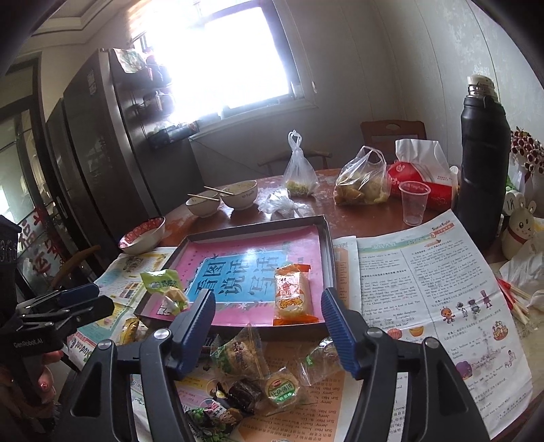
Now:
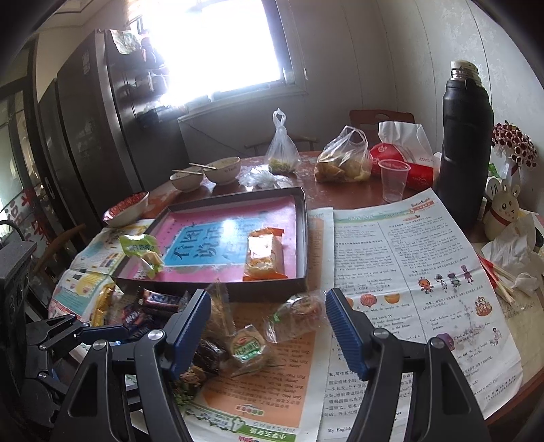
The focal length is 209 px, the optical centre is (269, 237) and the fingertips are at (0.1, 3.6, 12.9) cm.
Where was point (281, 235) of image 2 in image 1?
[308, 271]
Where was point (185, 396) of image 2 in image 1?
[222, 434]
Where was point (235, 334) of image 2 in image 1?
[269, 377]
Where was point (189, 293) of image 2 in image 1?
[220, 336]
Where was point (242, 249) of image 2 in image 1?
[269, 286]
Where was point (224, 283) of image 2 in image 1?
[256, 327]
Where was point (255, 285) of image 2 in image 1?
[286, 329]
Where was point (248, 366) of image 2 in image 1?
[283, 407]
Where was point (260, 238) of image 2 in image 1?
[287, 277]
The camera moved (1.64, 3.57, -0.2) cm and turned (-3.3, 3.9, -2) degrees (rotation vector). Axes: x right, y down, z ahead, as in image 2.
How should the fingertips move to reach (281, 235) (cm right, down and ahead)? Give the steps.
In image 1: (308, 271)
Lens distortion: small
Corrected for the turn = (308, 271) rotated by (3.3, -3.9, 2) degrees = (292, 260)
Parallax in y = 260 - 235 = 25 px
Pixels from centre = 260 - 237 = 23 px
Depth = (focal length * move down - pixels from centre * move ahead) / parallax = (209 * 3.57 - 23 * (-0.2)) / 25 = (746.13 - (-4.6)) / 25 = 750.73 / 25 = 30.0 cm
Right of the camera = (x - centre x) * depth / focal length = (281 - 269) * 30.0 / 209 = 1.7 cm
Down from the camera = (y - centre y) * depth / focal length = (235 - 237) * 30.0 / 209 = -0.3 cm
Offset = (right, down, depth) - fingertips = (1.7, -0.3, 30.0) - (0.1, 3.6, 12.9) = (1.6, -3.9, 17.1) cm
Would closing now pinch that exact spot? no
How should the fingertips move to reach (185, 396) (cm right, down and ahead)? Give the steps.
In image 1: (222, 434)
Lens distortion: too large to triangulate
Estimated depth ≈ 14.2 cm
Right of the camera ≈ -7.9 cm
Down from the camera ≈ 14.9 cm
Offset = (right, down, depth) - fingertips = (-7.9, 14.9, 14.2) - (0.1, 3.6, 12.9) = (-8.0, 11.3, 1.3) cm
Would closing now pinch that exact spot? no
